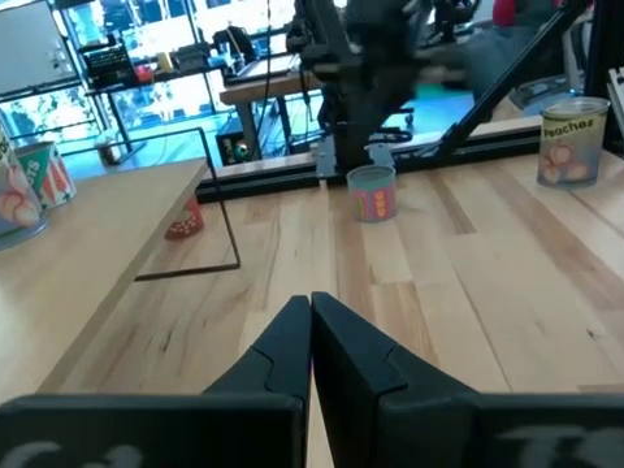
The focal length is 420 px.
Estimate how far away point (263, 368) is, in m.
0.066
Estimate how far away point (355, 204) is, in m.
0.577
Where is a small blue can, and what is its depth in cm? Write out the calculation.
Location: (373, 195)
Endpoints: (371, 165), (371, 221)
Size in pixels = 221 − 165 = 56 px
Real size ≈ 7.7 cm
Depth = focal length × real size ÷ size in pixels = 420 × 7.7 ÷ 56 = 57.8 cm
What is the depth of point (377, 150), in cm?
69.8
